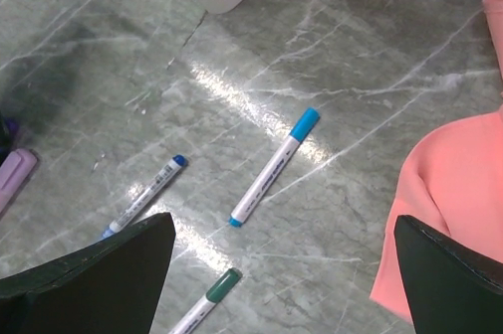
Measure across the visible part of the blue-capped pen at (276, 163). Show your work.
Physical size ~ 12.3 cm
Edges: (232, 225), (315, 110)
Size in pixels = sqrt((315 - 232)**2 + (225 - 110)**2) = 142 px
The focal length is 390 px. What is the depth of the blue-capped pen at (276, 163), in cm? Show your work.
Distance from the camera = focal length * physical size / size in pixels = 390 * 12.3 / 142 = 33.8 cm
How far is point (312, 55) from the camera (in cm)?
35.7
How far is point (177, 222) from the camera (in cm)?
35.7
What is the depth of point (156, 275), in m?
0.135
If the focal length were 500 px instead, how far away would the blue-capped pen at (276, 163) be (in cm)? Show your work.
Distance from the camera = focal length * physical size / size in pixels = 500 * 12.3 / 142 = 43.3 cm
